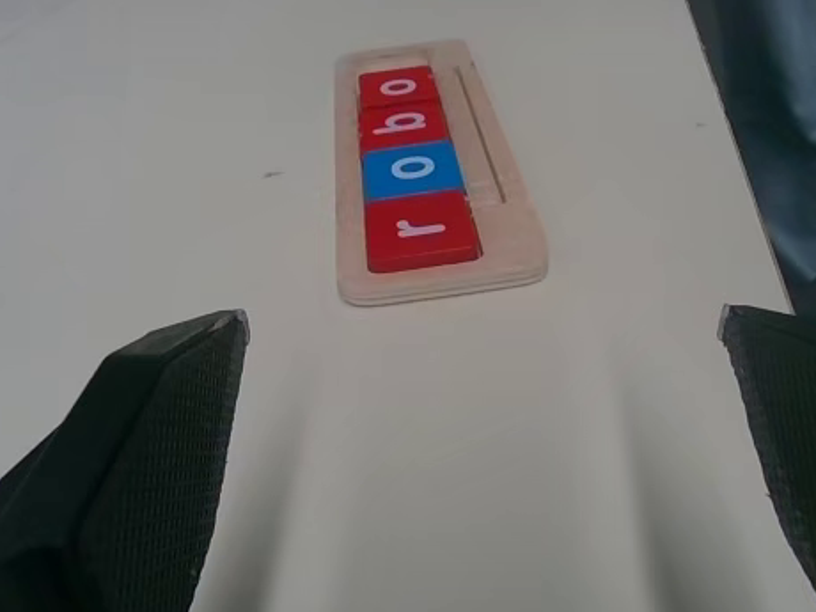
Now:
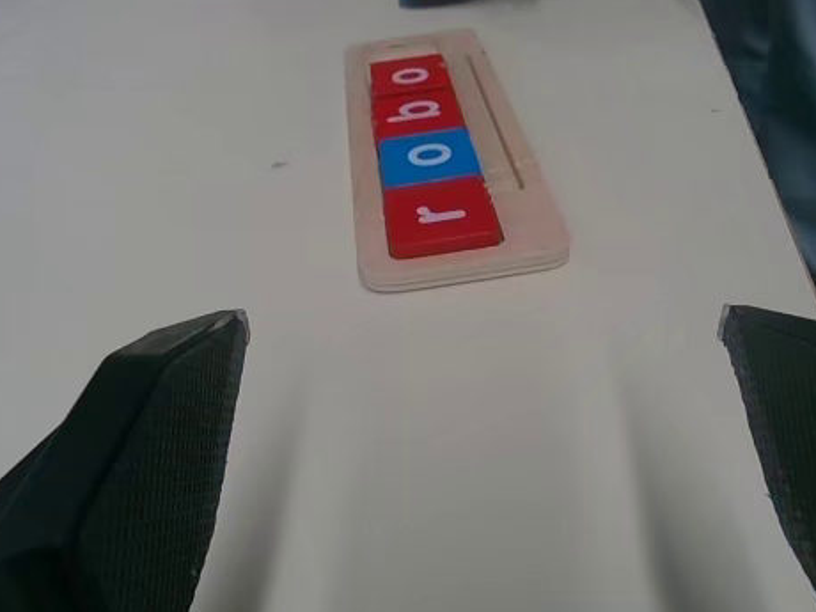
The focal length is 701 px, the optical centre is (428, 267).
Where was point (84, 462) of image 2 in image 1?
on the gripper
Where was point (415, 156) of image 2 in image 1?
[399, 169]
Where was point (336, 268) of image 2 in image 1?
[315, 281]
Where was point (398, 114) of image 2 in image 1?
[384, 126]
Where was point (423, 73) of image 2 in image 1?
[410, 84]
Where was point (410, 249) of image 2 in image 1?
[389, 263]
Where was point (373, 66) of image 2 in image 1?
[362, 77]
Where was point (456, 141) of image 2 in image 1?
[440, 153]
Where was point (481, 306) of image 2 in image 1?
[459, 320]
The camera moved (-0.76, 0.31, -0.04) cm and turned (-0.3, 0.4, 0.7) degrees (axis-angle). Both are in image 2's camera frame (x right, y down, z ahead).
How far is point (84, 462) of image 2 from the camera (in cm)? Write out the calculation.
In image 1: it moves with the camera, so can't triangulate
Depth by eye ≈ 6.3 cm
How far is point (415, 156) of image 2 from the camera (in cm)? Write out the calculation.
In image 1: (399, 169)
Lens distortion: small
With the camera's turn undone = (399, 169) rotated by (0.3, -0.4, -0.7) degrees = (393, 166)
Disparity in x = 393 - 415 = -22 px
Pixels from centre = 393 - 428 = -35 px
Depth = (focal length * move right - pixels from centre * move ahead) / disparity = (701 * (-0.76) - (-35) * (-0.04)) / (-22) = (-532.76 - 1.4) / (-22) = -534.16 / (-22) = 24.3 cm
